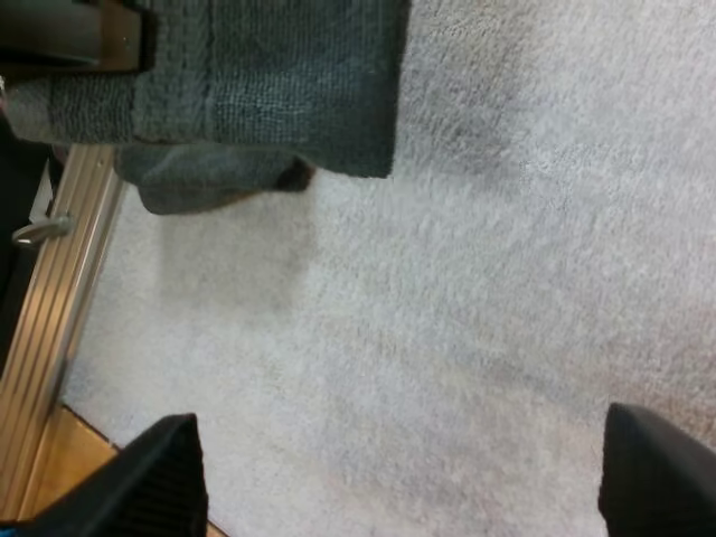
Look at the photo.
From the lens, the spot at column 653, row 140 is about 30.8 centimeters away.
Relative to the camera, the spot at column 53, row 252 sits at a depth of 57.5 centimeters.
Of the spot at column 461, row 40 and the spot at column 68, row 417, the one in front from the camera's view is the spot at column 461, row 40.
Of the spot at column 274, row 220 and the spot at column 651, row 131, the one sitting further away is the spot at column 274, row 220.
